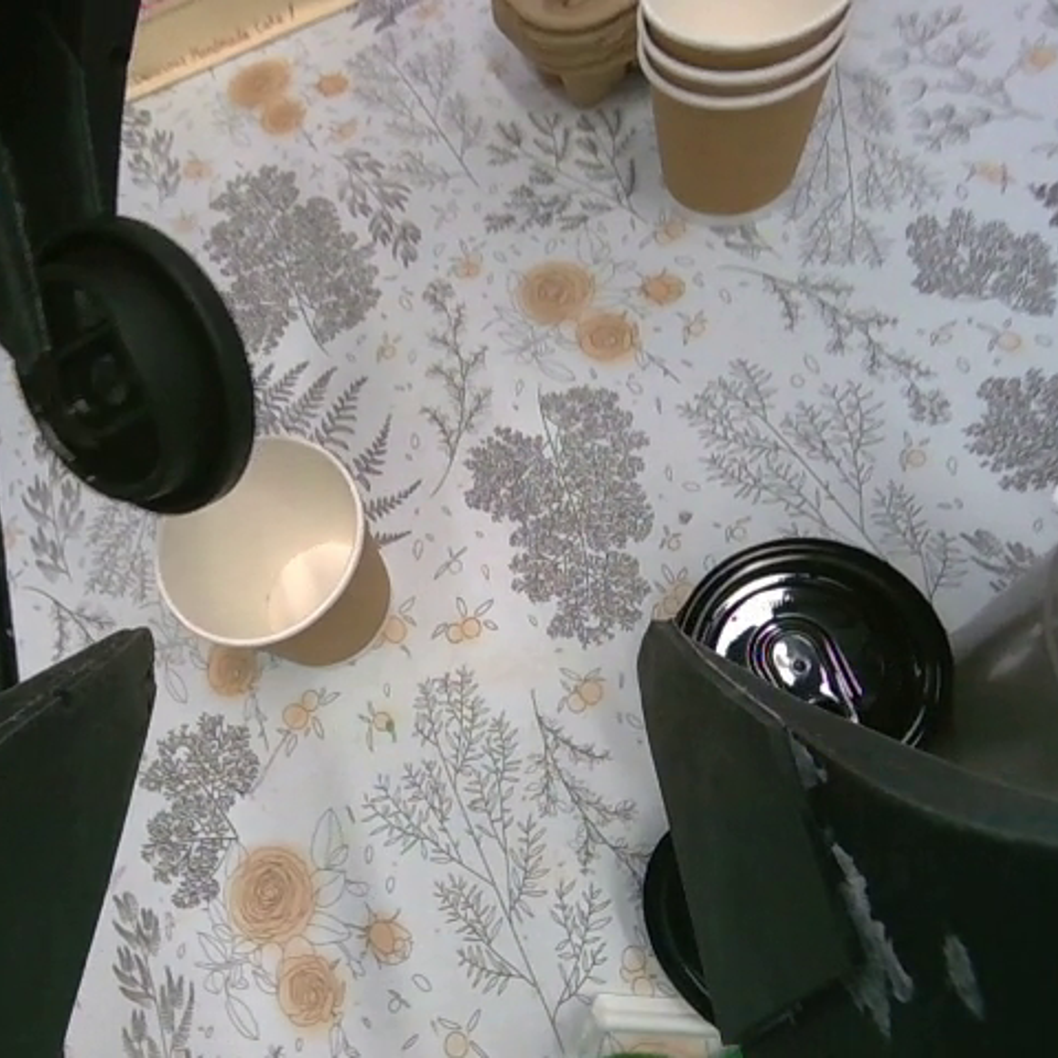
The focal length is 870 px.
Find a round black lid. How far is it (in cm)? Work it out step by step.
Location: (664, 902)
Endpoints: (652, 855), (688, 1003)
Size in the image = sqrt((688 - 652)**2 + (1003 - 855)**2) = 152 px
True size ~ 5.3 cm
Distance = focal length * true size / size in the image = 870 * 5.3 / 152 = 30.3 cm
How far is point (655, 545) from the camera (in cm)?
39.2
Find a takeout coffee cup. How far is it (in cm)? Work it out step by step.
Location: (715, 34)
Endpoints: (651, 35), (825, 35)
Size in the image = 825 - 651 = 174 px
True size ~ 6.8 cm
Distance = focal length * true size / size in the image = 870 * 6.8 / 174 = 34.0 cm
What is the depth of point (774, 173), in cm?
41.0
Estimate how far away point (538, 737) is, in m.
0.373
